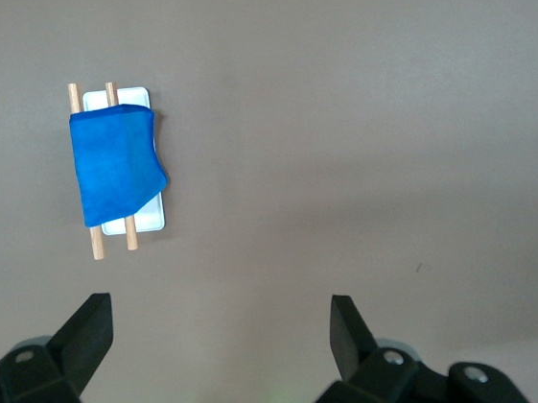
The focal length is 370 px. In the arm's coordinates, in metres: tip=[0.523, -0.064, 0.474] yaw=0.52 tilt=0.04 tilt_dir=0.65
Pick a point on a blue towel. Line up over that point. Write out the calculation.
Blue towel: pixel (121, 175)
Going straight down, the gripper lands at: (228, 190)
Error right in the image ≈ -0.147 m
Error up in the image ≈ 0.039 m
Image right, in the arm's axes = (cos(yaw), sin(yaw)) = (cos(0.52), sin(0.52)) = (0.868, 0.497)
Image up, in the arm's axes = (-sin(yaw), cos(yaw)) = (-0.497, 0.868)
Move = error right × image right + error up × image up = -0.147 × (0.868, 0.497) + 0.039 × (-0.497, 0.868) = (-0.147, -0.039) m
Target = tip + move = (0.523, -0.064) + (-0.147, -0.039) = (0.376, -0.103) m
Distance to move = √((-0.147)² + (-0.039)²) = 0.152 m
Already lined up (within 0.02 m)? 0.152 ≥ 0.02, so no
